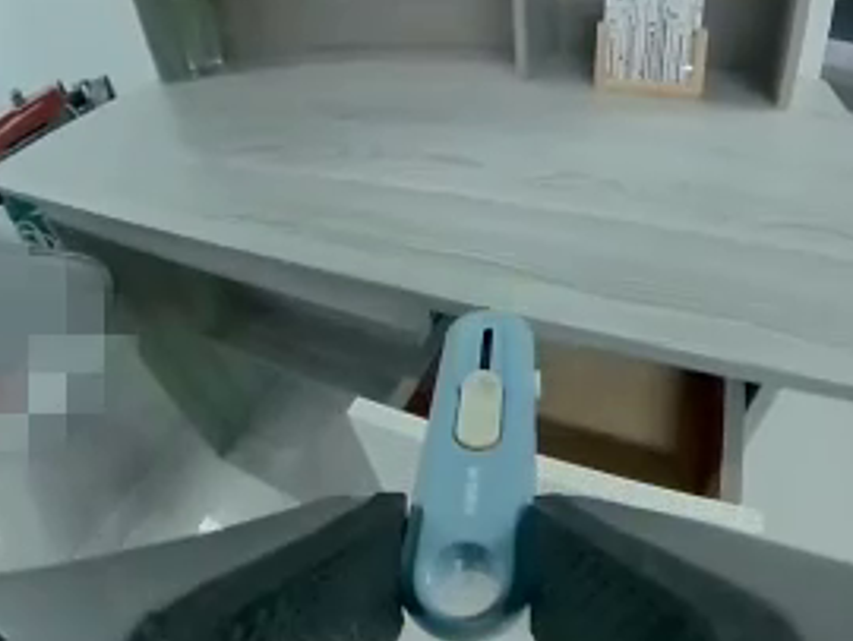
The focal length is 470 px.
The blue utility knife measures 32 millimetres across.
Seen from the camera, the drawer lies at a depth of 314 millimetres.
